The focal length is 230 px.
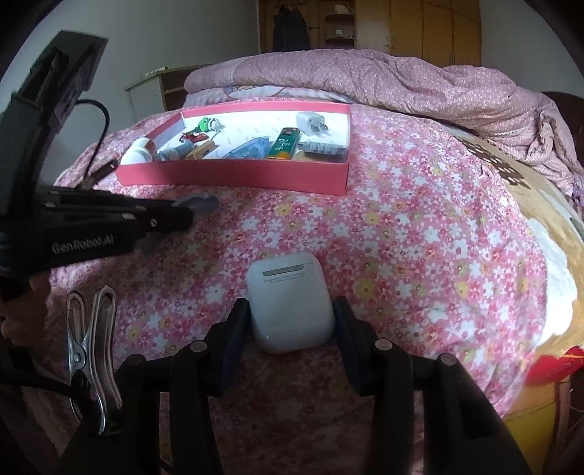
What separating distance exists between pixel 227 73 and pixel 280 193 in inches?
32.54

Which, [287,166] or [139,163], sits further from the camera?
[139,163]

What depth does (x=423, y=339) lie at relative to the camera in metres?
0.101

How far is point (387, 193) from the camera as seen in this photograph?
0.590 ft

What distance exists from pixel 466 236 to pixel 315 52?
2.910ft

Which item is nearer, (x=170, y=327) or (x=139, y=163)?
(x=170, y=327)

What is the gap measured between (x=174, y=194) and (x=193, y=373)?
0.614 feet

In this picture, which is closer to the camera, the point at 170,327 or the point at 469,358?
the point at 469,358

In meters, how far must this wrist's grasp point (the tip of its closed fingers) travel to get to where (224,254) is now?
0.061

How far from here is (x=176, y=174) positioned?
0.642 feet

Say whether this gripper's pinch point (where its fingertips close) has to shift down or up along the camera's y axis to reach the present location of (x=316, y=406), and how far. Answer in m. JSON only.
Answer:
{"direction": "down", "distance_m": 0.040}

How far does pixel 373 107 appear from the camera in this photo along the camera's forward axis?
0.607 metres

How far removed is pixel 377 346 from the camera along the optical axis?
0.074m

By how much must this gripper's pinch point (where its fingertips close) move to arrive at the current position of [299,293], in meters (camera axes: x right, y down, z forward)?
(0.002, -0.012, -0.018)

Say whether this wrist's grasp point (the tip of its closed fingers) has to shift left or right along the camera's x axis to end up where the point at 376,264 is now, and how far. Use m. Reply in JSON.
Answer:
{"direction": "right", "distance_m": 0.053}

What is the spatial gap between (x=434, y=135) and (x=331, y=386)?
441 mm

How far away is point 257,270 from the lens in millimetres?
119

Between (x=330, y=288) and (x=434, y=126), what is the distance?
48.6 cm

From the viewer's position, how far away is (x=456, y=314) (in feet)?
0.339

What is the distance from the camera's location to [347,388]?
92 millimetres

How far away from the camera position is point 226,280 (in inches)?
5.45

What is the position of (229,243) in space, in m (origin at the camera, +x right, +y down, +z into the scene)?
(-0.045, -0.002, 0.157)

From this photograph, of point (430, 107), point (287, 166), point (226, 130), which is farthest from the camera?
point (430, 107)

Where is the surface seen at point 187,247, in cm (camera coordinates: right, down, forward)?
(-7.9, 0.2, 15.7)

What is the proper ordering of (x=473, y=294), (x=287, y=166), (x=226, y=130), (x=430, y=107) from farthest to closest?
(x=430, y=107)
(x=226, y=130)
(x=287, y=166)
(x=473, y=294)

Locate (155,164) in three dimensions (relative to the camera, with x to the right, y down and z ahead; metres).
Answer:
(-0.140, -0.083, 0.188)

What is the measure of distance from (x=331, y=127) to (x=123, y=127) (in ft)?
5.500
